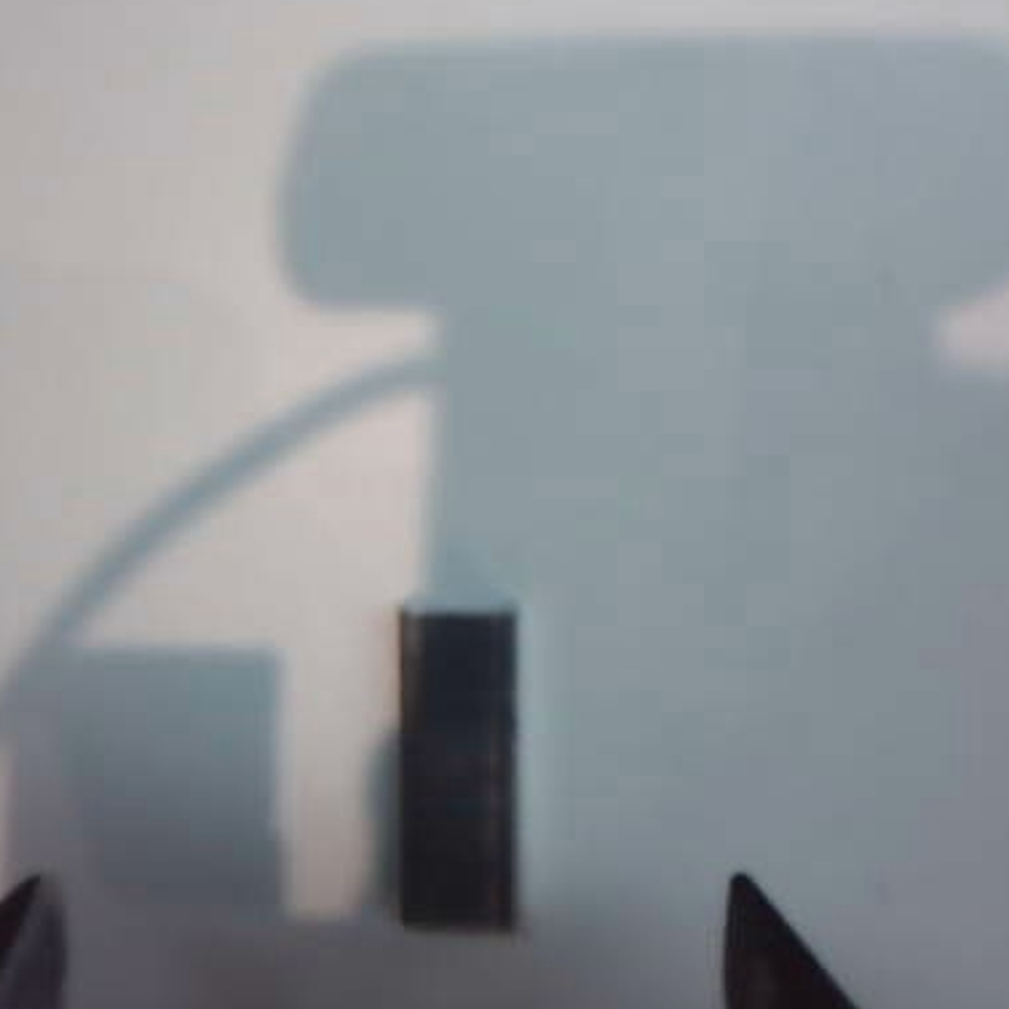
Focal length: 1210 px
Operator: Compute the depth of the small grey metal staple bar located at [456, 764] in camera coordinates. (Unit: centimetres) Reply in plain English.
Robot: The z-distance from the camera to the small grey metal staple bar located at [456, 764] is 13 cm.
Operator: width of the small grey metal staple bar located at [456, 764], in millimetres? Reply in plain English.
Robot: The true width of the small grey metal staple bar located at [456, 764] is 13 mm.
